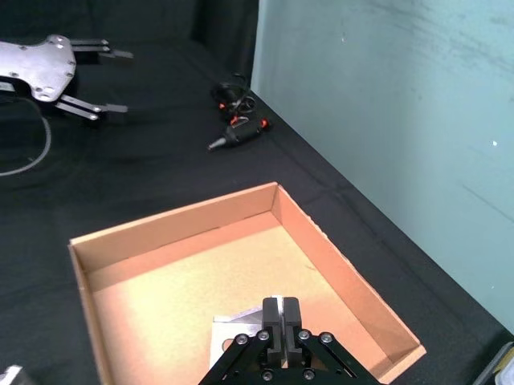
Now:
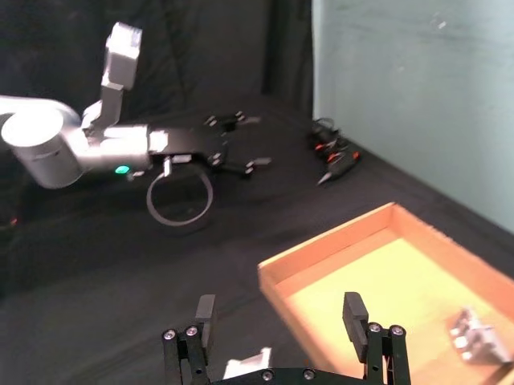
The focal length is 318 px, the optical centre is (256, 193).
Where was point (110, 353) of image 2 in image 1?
out of view
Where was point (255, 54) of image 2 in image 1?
out of view
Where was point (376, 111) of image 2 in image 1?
[313, 84]
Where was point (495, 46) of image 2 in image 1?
[434, 28]
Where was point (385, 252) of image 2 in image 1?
[256, 240]
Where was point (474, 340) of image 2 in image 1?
hidden
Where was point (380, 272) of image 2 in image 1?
[241, 264]
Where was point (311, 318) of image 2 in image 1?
[128, 318]
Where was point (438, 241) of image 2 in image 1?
[314, 236]
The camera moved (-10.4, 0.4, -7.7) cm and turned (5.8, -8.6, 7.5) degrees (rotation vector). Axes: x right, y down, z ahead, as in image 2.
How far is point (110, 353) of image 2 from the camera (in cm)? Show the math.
In image 1: out of view, so can't triangulate
Estimated depth ≈ 30.1 cm
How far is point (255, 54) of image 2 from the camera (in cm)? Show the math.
In image 1: out of view, so can't triangulate
Estimated depth ≈ 91.2 cm
